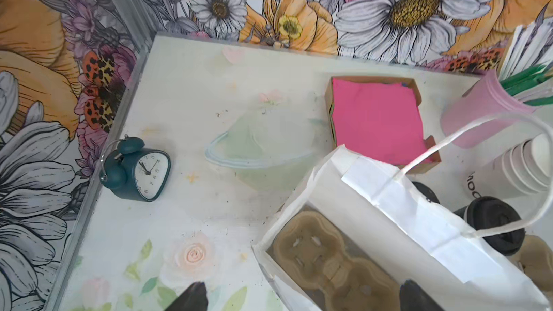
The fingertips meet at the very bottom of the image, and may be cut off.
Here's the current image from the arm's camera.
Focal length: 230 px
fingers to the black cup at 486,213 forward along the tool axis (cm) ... 23.4
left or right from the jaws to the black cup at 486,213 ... right
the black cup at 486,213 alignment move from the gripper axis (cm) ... 29.1 right and 14.1 down
